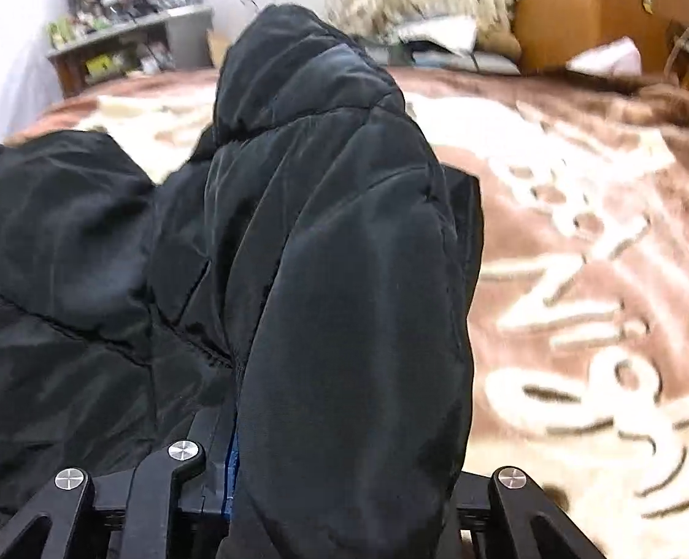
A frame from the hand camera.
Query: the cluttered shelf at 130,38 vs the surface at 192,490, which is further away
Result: the cluttered shelf at 130,38
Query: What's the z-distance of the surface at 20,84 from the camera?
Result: 104.3 centimetres
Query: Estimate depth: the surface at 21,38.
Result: 95.1 centimetres
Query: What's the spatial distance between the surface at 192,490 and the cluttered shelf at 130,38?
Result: 197.4 centimetres
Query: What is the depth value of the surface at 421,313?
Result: 9.6 centimetres
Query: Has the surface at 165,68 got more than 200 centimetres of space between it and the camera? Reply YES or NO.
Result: NO
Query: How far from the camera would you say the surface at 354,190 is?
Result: 11.7 centimetres
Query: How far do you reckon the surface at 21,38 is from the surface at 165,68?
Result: 77.0 centimetres
